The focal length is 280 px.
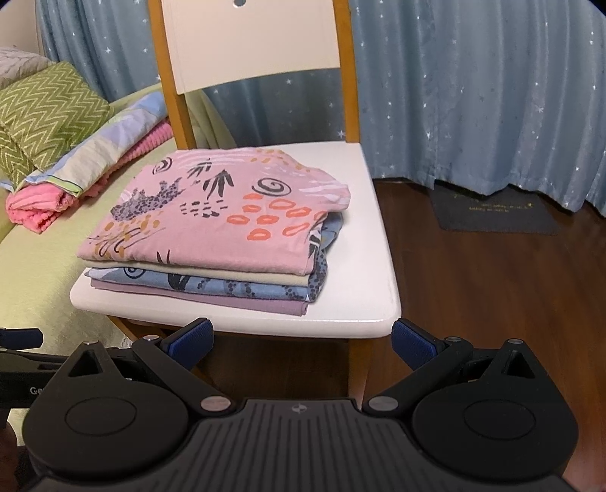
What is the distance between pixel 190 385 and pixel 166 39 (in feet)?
1.971

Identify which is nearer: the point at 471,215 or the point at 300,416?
the point at 300,416

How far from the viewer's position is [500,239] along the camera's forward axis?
32.37 inches

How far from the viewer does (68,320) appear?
1.188 ft

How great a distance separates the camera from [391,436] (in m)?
0.047

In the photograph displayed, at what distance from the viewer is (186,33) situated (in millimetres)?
378

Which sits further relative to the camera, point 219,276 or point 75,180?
point 75,180

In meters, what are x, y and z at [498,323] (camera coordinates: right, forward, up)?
(0.530, 0.619, -0.174)

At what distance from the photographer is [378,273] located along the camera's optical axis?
0.832ft

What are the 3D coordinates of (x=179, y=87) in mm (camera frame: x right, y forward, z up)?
(-237, 452, 335)

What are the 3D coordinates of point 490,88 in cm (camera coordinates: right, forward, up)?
(62.4, 65.9, 55.9)

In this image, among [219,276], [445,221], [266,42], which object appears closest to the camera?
[219,276]

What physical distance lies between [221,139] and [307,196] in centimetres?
69.2

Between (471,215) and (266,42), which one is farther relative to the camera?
(471,215)

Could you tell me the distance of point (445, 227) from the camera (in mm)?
886

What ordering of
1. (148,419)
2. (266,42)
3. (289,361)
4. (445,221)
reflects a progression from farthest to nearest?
(445,221), (289,361), (266,42), (148,419)

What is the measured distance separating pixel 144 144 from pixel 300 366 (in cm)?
68.8

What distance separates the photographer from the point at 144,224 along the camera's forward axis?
0.250 meters

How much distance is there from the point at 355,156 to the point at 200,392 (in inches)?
17.31

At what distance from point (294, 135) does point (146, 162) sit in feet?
1.715

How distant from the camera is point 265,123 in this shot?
94.8 centimetres

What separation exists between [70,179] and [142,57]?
681mm

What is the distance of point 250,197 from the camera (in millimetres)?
257
